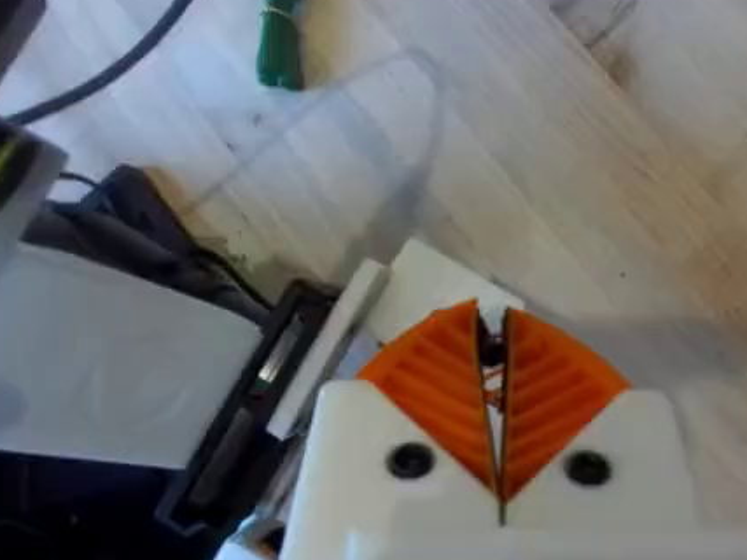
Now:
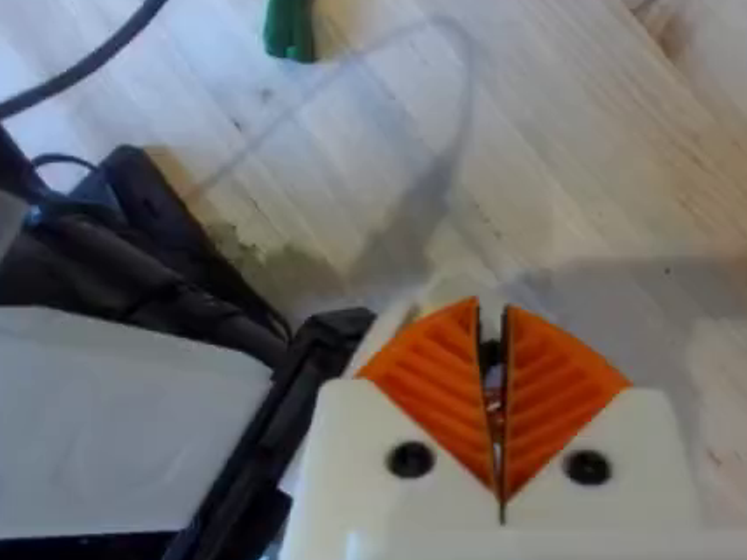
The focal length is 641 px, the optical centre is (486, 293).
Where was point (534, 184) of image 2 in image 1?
[500, 197]
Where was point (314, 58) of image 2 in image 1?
[302, 87]
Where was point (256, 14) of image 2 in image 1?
[249, 47]
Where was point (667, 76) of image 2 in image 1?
[617, 101]
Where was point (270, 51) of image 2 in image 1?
[262, 80]
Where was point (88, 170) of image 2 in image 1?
[90, 187]
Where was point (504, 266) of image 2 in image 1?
[475, 269]
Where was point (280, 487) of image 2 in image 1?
[269, 431]
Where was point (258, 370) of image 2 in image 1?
[248, 327]
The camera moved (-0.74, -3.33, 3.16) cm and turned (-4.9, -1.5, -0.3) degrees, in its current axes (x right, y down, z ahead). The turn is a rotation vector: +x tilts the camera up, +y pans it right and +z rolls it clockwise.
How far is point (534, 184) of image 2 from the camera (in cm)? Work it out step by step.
Match in image 1: (500, 197)
Lens distortion: small
Without the rotation = (500, 197) rotated by (4.9, 1.5, 0.3) degrees = (518, 140)
Disparity in y = 140 - 184 = -44 px
Pixels from centre = 140 - 293 = -153 px
Depth = (focal length · move down - pixels from centre · move ahead) / disparity = (641 · (-3.33) - (-153) · 3.16) / (-44) = (-2134.53 - (-483.48)) / (-44) = -1651.05 / (-44) = 37.5 cm
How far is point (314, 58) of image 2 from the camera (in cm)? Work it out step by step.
Match in image 1: (302, 87)
Lens distortion: small
Without the rotation = (302, 87) rotated by (4.9, 1.5, 0.3) degrees = (316, 25)
Disparity in y = 25 - 58 = -33 px
Pixels from centre = 25 - 293 = -268 px
Depth = (focal length · move down - pixels from centre · move ahead) / disparity = (641 · (-3.33) - (-268) · 3.16) / (-33) = (-2134.53 - (-846.88)) / (-33) = -1287.65 / (-33) = 39.0 cm
